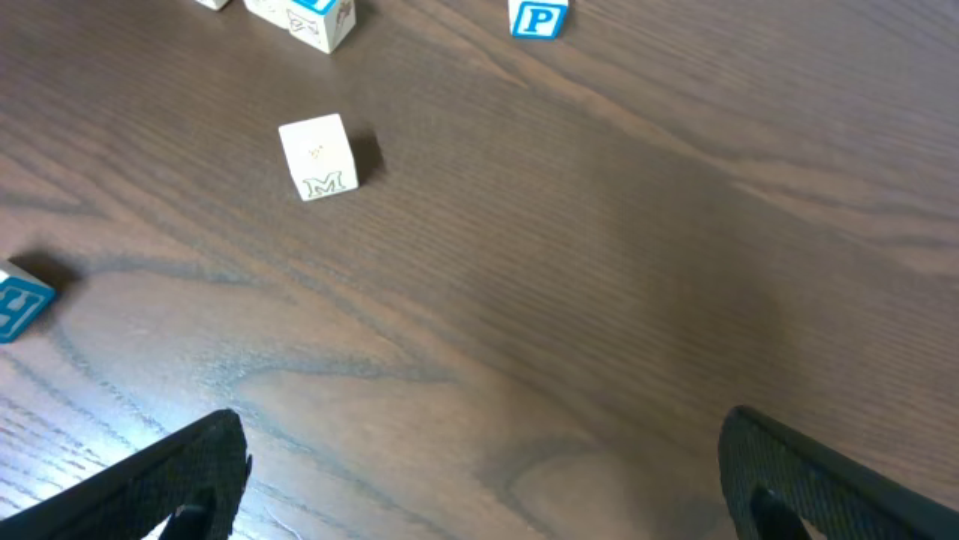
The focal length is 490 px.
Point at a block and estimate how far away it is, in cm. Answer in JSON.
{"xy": [315, 140], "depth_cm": 23.9}
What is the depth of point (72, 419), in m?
0.215
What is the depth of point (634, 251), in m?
0.279
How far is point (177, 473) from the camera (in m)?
0.078
